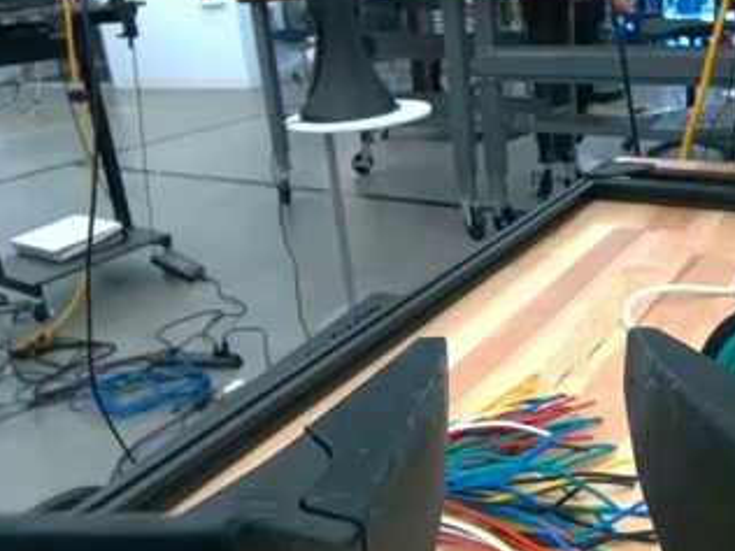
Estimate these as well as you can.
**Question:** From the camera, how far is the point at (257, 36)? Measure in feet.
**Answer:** 11.4 ft

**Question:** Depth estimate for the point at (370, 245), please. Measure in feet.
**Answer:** 9.9 ft

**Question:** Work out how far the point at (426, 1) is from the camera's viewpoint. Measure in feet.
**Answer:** 10.2 ft

